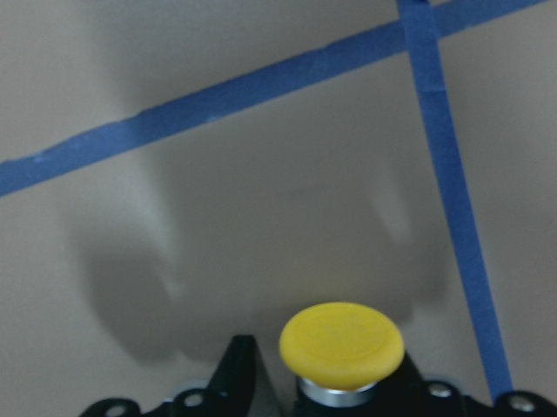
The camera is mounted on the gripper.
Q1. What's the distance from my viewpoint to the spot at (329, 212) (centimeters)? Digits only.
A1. 14

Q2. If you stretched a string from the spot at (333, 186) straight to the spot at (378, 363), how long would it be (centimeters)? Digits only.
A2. 6

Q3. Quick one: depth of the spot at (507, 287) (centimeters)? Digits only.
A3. 15

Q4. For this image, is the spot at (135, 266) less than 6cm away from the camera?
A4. No

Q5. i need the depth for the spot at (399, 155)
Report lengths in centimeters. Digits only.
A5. 14

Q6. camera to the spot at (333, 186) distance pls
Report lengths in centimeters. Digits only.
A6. 14

